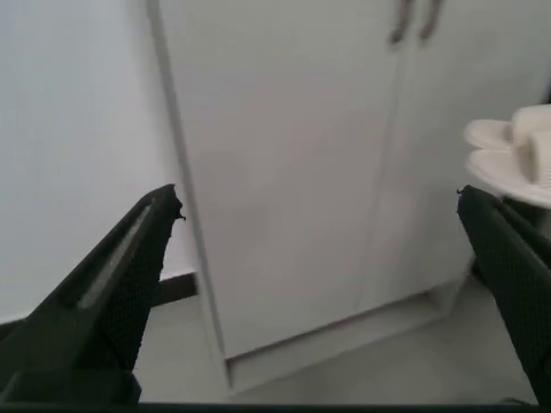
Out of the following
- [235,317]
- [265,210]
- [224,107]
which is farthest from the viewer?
[235,317]

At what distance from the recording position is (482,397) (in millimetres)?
674

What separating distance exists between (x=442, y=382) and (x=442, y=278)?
0.202 m

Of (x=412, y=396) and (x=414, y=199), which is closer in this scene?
(x=414, y=199)

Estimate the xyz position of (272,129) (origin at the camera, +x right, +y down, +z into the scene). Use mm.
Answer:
(-3, -81, 388)

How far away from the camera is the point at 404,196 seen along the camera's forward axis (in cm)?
52.8

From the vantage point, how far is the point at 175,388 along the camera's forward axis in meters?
0.691

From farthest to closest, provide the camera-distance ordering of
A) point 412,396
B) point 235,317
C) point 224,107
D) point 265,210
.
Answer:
point 412,396
point 235,317
point 265,210
point 224,107

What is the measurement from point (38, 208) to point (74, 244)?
92mm

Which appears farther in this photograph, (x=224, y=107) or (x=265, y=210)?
(x=265, y=210)

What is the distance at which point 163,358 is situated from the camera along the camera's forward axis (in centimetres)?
73.0

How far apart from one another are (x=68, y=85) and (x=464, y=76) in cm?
53.5

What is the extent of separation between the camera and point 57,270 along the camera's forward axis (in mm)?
682

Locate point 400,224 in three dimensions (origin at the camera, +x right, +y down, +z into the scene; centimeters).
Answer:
(19.1, 2.7, 56.3)

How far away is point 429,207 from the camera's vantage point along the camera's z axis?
0.566 meters

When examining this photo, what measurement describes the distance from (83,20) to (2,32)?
0.317ft

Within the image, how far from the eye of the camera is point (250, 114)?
370 millimetres

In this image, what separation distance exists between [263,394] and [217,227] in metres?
0.417

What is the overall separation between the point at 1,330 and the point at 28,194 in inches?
11.56

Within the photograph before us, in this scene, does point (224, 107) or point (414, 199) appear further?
point (414, 199)

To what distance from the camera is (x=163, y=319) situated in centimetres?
78.7

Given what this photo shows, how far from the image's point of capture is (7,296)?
0.674 m

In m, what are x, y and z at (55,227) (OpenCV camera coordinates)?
(-0.373, 0.036, 0.640)
